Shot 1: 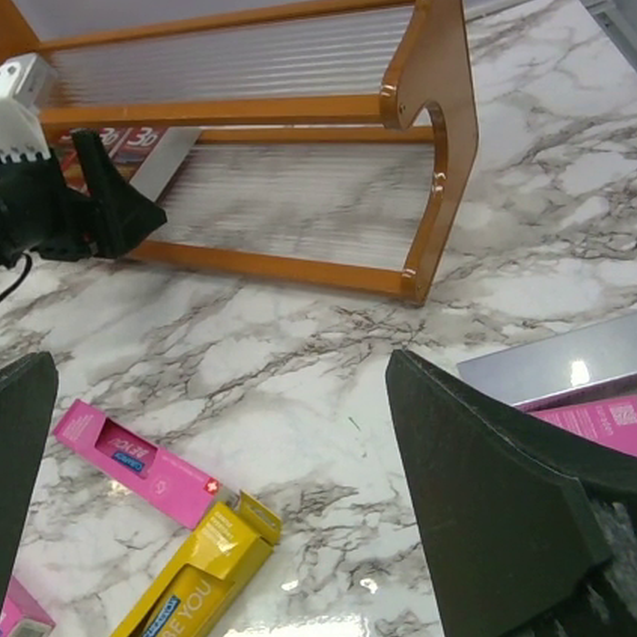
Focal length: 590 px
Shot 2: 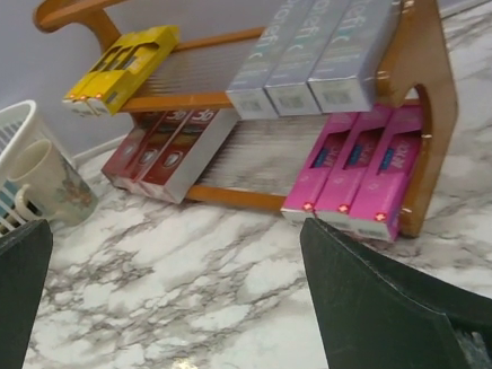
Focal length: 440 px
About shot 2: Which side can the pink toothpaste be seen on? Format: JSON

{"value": "right"}

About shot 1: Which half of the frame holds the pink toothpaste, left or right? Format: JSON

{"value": "left"}

